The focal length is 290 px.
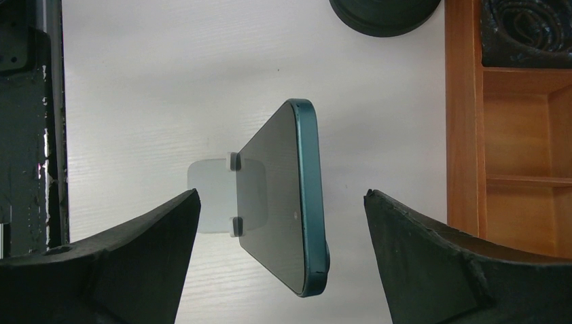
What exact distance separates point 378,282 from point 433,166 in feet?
0.380

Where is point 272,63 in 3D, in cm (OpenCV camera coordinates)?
(-1.4, -9.7, 29.0)

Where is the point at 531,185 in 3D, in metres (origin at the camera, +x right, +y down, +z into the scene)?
(0.202, 0.019, 0.239)

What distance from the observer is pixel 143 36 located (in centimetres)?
30.5

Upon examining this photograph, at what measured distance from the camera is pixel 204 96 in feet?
0.957

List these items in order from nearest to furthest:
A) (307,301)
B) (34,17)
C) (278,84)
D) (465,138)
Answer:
(465,138) < (307,301) < (278,84) < (34,17)

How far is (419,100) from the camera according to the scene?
0.276m

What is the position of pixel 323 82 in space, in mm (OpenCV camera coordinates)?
(36, -77, 284)

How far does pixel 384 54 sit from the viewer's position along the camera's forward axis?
283mm

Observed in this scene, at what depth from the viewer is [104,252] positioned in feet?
0.240

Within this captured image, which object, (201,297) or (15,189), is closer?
(201,297)

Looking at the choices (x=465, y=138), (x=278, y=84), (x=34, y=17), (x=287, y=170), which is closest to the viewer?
(x=287, y=170)

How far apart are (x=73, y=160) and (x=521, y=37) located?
1.398 ft

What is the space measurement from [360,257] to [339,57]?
19.0 centimetres

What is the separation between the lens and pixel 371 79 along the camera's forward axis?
28.1 centimetres

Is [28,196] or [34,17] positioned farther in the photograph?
[34,17]

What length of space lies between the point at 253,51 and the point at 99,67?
0.164 meters

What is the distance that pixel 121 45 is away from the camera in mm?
306

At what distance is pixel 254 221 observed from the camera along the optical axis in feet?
0.575

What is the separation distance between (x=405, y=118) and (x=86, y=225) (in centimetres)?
32.4

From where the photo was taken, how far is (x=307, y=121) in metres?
0.099

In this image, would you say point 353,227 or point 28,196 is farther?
point 28,196

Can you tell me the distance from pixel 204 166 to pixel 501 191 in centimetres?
26.8
